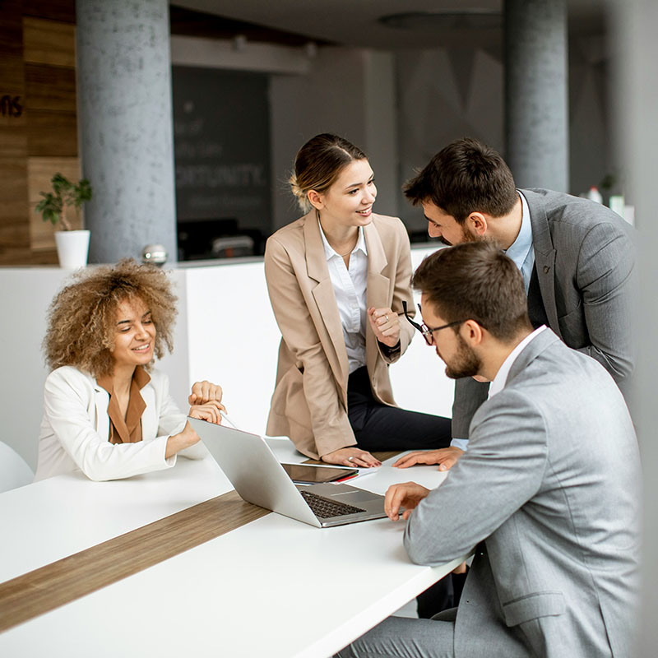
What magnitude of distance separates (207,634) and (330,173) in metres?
1.57

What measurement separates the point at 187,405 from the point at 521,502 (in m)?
2.72

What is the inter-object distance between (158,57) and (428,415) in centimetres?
259

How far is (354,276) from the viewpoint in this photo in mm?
2793

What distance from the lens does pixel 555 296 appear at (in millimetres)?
2336

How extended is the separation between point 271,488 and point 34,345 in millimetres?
2471

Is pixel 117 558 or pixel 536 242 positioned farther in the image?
pixel 536 242

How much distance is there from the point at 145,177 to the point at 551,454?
3299 millimetres

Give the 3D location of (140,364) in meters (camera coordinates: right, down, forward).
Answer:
(-0.58, 0.11, 2.68)

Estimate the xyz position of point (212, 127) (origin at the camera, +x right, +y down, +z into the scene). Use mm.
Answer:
(-1457, -2527, 10953)

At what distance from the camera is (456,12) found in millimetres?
9219

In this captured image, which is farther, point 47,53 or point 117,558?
point 47,53

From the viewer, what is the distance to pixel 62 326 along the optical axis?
8.64 feet

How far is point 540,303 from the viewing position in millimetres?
2406

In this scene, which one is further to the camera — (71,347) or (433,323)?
(71,347)

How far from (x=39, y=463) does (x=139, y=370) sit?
399 mm

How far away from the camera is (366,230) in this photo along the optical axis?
2803mm

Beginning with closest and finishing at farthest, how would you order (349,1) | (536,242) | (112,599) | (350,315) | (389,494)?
(112,599) < (389,494) < (536,242) < (350,315) < (349,1)

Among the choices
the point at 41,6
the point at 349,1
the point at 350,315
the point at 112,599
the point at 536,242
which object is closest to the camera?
the point at 112,599

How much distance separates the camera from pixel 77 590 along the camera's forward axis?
1.62m

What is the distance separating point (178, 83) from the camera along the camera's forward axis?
408 inches

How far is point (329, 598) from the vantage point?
5.08 feet

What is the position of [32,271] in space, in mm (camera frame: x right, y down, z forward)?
(-1387, -267, 4094)
